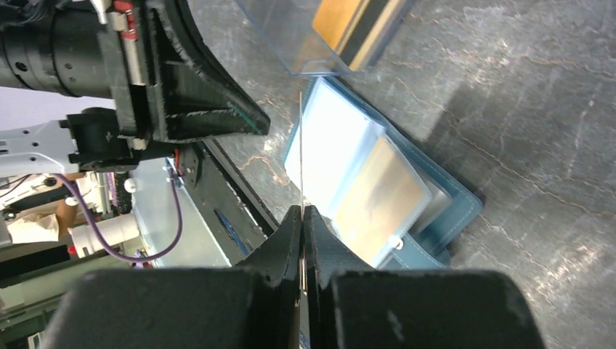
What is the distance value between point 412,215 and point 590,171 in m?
0.082

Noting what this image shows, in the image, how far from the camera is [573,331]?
0.156 metres

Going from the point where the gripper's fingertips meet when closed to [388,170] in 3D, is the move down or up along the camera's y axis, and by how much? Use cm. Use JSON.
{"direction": "up", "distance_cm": 2.0}

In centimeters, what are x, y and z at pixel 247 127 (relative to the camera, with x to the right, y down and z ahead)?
(-4.8, -3.9, 25.4)

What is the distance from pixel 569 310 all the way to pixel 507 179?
70 mm

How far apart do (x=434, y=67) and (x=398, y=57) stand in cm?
2.6

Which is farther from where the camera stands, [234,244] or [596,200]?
[234,244]

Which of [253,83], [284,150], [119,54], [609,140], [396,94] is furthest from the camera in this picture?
[253,83]

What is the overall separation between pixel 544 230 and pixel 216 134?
22.0cm

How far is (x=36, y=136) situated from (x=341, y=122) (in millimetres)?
376

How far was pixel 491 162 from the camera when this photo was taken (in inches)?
6.64

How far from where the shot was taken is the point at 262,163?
346 mm

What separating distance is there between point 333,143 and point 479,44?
0.114 metres

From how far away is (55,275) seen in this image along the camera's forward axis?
5.231 m

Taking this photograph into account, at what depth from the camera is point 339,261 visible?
0.082m

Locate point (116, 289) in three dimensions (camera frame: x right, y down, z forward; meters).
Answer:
(-0.020, 0.012, 0.033)

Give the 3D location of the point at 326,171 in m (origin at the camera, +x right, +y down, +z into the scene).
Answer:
(0.016, -0.004, 0.255)

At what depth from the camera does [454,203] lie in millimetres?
182

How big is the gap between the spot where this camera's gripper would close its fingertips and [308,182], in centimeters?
12.9

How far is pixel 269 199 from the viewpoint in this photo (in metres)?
0.351

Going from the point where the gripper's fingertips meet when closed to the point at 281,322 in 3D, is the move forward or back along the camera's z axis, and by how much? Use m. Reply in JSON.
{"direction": "back", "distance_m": 0.095}

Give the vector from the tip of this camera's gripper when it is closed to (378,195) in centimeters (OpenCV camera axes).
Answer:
(4.9, -0.4, 5.9)

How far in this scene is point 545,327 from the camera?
16.4 cm

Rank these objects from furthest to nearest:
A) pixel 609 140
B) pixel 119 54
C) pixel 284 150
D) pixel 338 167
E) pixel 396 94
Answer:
pixel 284 150, pixel 338 167, pixel 396 94, pixel 119 54, pixel 609 140

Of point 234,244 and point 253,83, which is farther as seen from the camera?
point 234,244

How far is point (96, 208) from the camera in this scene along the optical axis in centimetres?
133.1

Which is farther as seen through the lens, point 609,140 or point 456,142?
point 456,142
